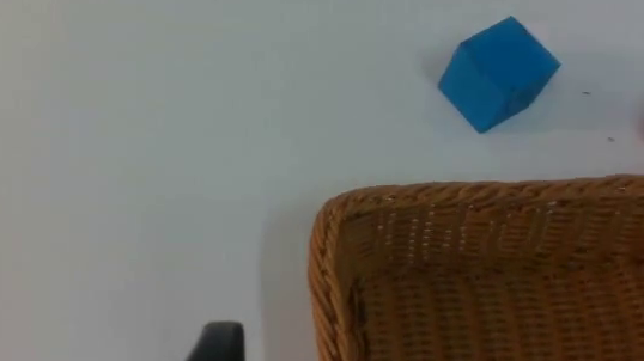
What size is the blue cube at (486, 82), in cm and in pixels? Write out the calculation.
Actual size: about 6.7 cm
Edges: (458, 110), (532, 37)
Size in the image = sqrt((532 - 458)^2 + (110 - 37)^2) = 104 px
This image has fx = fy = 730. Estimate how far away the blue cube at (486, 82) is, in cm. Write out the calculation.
Depth = focal length * actual size / size in the image = 730 * 6.7 / 104 = 47.0 cm
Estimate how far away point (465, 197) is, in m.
0.410
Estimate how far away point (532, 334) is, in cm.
43.1
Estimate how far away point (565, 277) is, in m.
0.451
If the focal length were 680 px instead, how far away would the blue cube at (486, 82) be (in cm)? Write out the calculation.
Depth = focal length * actual size / size in the image = 680 * 6.7 / 104 = 43.8 cm
